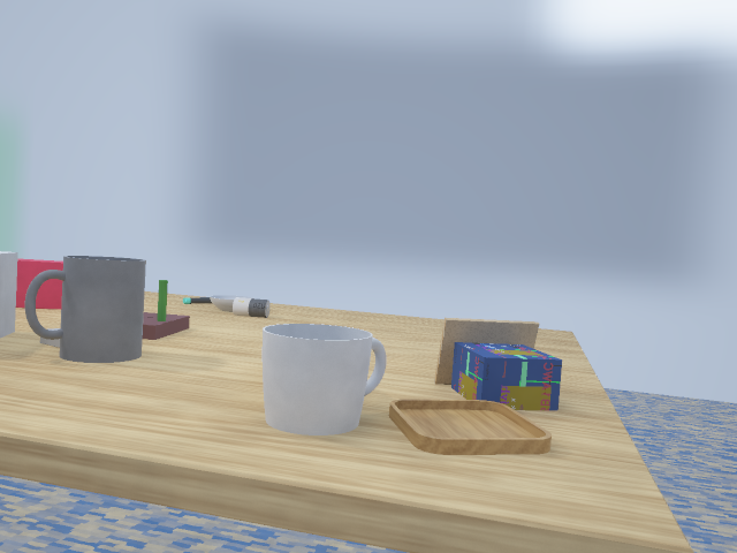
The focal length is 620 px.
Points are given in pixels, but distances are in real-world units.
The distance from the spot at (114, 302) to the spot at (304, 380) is 0.312m.
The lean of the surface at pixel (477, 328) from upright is 16 deg.
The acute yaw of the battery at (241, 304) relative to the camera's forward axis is 82 deg.
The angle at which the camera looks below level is 3 deg.
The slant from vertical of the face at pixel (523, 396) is 0 deg.
